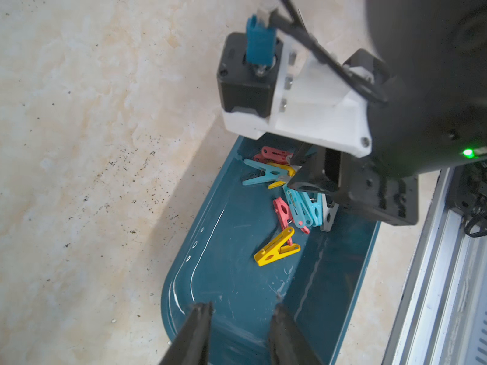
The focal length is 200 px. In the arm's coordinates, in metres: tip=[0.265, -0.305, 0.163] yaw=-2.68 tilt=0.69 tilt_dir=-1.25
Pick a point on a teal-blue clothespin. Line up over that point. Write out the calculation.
Teal-blue clothespin: at (274, 171)
Spot straight below the gripper: (218, 267)
Error right in the image ≈ 0.067 m
Error up in the image ≈ 0.106 m
Image right, in the arm's axes = (cos(yaw), sin(yaw)) = (cos(-2.68), sin(-2.68)) = (-0.895, -0.445)
Image up, in the arm's axes = (-sin(yaw), cos(yaw)) = (0.445, -0.895)
Move = error right × image right + error up × image up = 0.067 × (-0.895, -0.445) + 0.106 × (0.445, -0.895) = (-0.013, -0.125) m
New position = tip + move = (0.265, -0.305) + (-0.013, -0.125) = (0.252, -0.430) m
Length of the move = √((-0.013)² + (-0.125)²) = 0.126 m
Lined up already (within 0.02 m)? 0.126 ≥ 0.02, so no
